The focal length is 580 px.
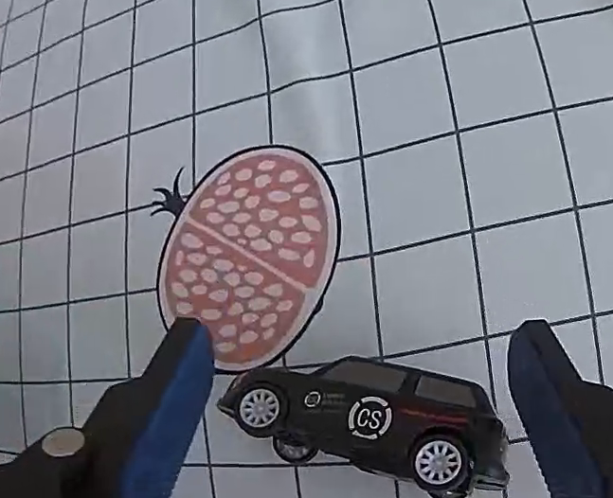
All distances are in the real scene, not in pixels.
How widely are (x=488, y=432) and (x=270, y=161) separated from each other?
0.346 ft

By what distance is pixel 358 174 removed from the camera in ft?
0.558

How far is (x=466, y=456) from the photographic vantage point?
11.5 centimetres

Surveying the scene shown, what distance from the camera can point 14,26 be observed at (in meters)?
0.253

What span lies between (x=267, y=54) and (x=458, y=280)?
0.323 feet

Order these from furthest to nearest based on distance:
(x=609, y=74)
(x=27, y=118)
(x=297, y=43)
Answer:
(x=27, y=118) > (x=297, y=43) > (x=609, y=74)

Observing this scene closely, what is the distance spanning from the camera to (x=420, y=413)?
4.90 inches

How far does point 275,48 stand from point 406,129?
56 mm

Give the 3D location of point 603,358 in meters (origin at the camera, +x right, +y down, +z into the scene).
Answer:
(0.076, 0.030, 0.136)

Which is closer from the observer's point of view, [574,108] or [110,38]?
[574,108]

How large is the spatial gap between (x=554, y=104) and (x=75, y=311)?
0.579 ft

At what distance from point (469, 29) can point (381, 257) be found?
0.074m

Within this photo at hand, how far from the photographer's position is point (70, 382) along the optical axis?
0.200m

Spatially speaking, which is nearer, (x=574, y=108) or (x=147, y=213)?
(x=574, y=108)

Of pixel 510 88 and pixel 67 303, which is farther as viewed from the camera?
pixel 67 303

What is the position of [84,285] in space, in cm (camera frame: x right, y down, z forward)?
(-8.1, 1.5, 20.4)

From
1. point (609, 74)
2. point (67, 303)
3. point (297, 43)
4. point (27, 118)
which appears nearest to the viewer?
point (609, 74)

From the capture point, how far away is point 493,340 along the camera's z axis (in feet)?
0.485

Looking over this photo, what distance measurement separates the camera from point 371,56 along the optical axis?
174mm

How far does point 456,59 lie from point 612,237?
0.230 feet

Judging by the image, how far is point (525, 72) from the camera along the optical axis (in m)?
0.155

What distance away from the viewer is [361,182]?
16.9 cm

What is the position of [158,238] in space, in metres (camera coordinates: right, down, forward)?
(-0.050, -0.003, 0.194)
